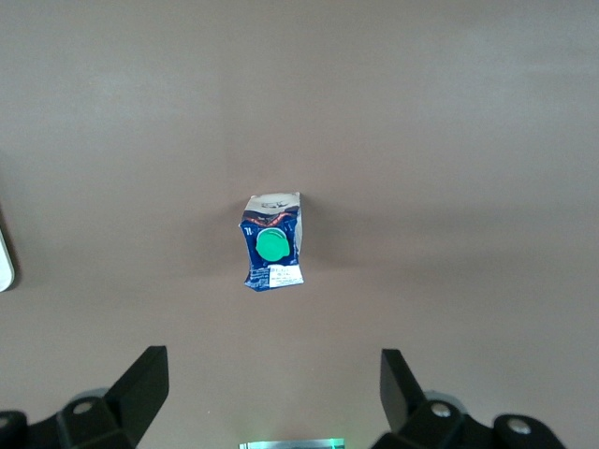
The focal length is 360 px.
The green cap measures 33 mm across.
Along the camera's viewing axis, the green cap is 371 mm out.
